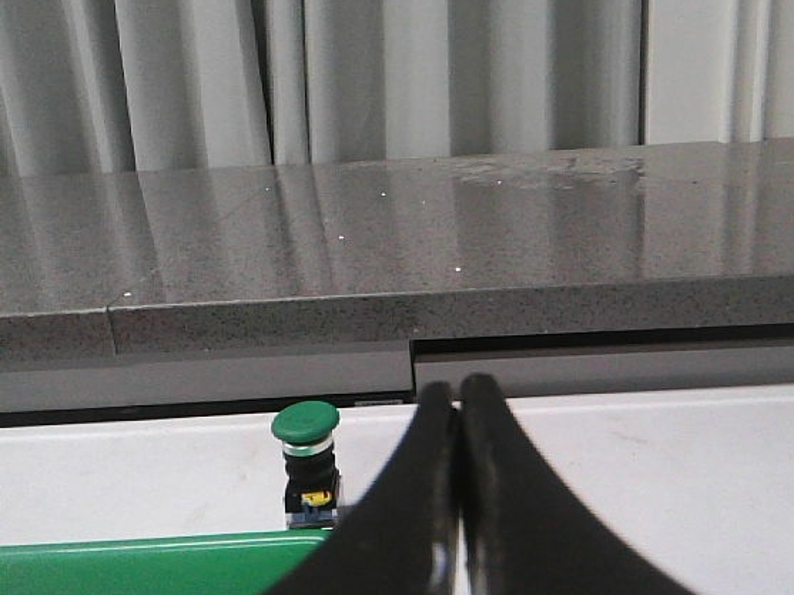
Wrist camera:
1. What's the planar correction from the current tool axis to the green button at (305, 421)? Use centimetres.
You'd move 8.8 centimetres left and 16.7 centimetres down.
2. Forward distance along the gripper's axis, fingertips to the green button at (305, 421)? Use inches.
About 9.5 inches along the axis.
